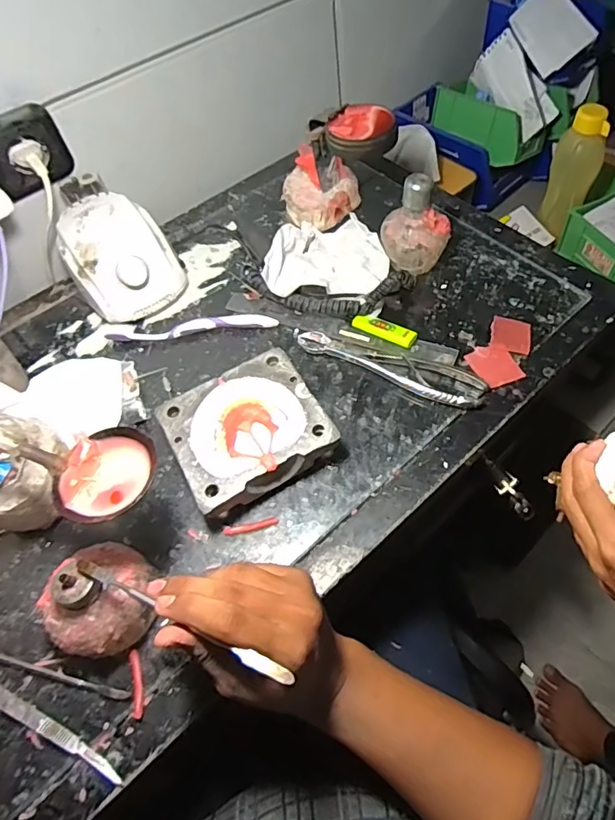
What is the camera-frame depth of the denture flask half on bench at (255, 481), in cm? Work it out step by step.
Edge pixels: (179, 467), (315, 398)
Actual size across the line of sight ≈ 13.8 cm
Size in pixels = √((315 − 179)² + (467 − 398)²) = 153 px
Focal length ≈ 510 px
Depth = focal length × actual size / size in pixels = 510 × 13.8 / 153 = 46.0 cm
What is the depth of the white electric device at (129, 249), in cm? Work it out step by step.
Edge pixels: (69, 178), (153, 315)
Actual size across the line of sight ≈ 18.1 cm
Size in pixels = √((153 − 69)² + (315 − 178)²) = 161 px
Depth = focal length × actual size / size in pixels = 510 × 18.1 / 161 = 57.3 cm
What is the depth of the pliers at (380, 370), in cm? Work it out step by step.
Edge pixels: (295, 335), (478, 408)
Actual size across the line of sight ≈ 20.1 cm
Size in pixels = √((478 − 295)² + (408 − 335)²) = 197 px
Depth = focal length × actual size / size in pixels = 510 × 20.1 / 197 = 52.0 cm
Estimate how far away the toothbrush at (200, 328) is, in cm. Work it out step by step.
Edge pixels: (104, 337), (278, 320)
Actual size across the line of sight ≈ 19.1 cm
Size in pixels = √((278 − 104)² + (337 − 320)²) = 175 px
Depth = focal length × actual size / size in pixels = 510 × 19.1 / 175 = 55.7 cm
